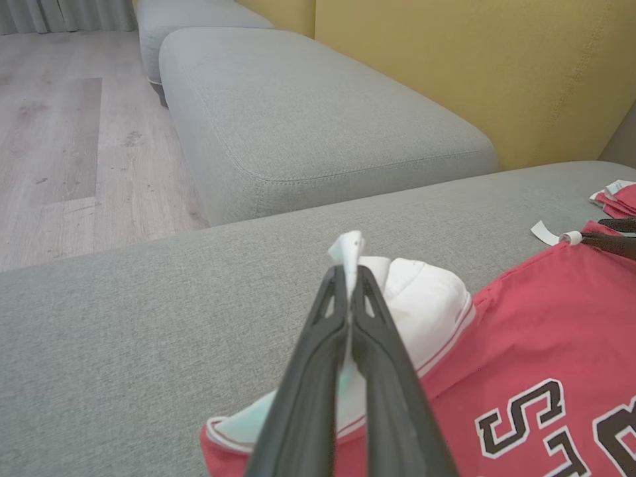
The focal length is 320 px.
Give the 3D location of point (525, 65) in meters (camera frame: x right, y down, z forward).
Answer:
(0.411, -0.346, 0.607)

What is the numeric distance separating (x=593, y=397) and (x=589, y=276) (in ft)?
0.400

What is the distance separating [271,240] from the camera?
0.311 metres

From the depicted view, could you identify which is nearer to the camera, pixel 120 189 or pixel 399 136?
pixel 399 136

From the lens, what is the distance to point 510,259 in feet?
0.934

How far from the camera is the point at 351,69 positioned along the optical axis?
0.867 meters

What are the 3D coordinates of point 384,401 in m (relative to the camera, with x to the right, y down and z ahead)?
(0.013, 0.032, 0.061)

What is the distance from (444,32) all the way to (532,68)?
26.8 centimetres

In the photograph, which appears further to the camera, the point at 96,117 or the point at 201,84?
the point at 96,117

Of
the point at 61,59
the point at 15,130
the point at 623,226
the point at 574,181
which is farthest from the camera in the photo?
the point at 61,59

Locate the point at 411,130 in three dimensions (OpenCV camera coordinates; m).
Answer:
(0.172, -0.200, 0.592)

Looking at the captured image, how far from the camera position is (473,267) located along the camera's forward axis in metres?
0.276

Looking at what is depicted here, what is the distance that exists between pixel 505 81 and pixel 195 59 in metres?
0.761

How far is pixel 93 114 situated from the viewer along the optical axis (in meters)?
1.422

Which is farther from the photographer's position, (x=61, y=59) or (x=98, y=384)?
(x=61, y=59)

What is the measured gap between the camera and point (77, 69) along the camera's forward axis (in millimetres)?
1876

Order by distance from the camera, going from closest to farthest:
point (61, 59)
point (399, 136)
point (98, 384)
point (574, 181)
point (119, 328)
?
point (98, 384), point (119, 328), point (574, 181), point (399, 136), point (61, 59)

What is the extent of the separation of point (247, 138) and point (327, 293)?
0.493 m

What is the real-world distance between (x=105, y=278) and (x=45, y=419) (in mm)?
116

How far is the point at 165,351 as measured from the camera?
0.212 metres

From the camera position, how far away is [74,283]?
0.269 m

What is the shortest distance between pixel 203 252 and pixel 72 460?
17.1cm

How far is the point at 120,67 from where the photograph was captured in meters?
1.953
